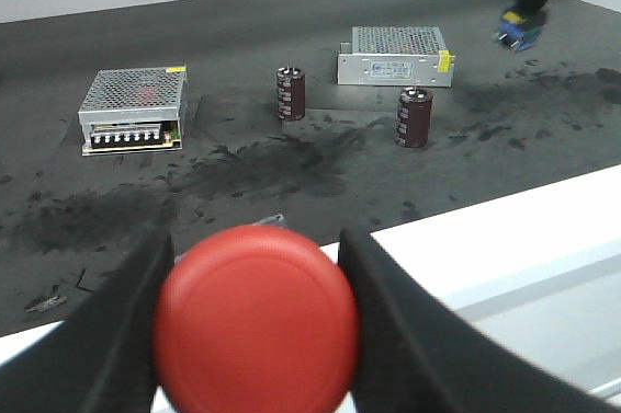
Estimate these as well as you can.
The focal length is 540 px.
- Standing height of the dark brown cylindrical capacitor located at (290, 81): 5.1 cm
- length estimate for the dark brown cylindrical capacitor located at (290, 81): 5.5 cm
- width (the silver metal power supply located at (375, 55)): 12.8 cm
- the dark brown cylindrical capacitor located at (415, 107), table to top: 5.2 cm
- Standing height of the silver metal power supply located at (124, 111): 4.0 cm
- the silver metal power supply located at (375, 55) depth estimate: 62.2 cm
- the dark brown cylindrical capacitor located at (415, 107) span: 5.8 cm
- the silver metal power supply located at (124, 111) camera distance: 52.2 cm
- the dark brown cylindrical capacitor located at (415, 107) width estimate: 2.9 cm
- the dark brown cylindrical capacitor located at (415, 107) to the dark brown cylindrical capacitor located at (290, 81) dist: 12.7 cm
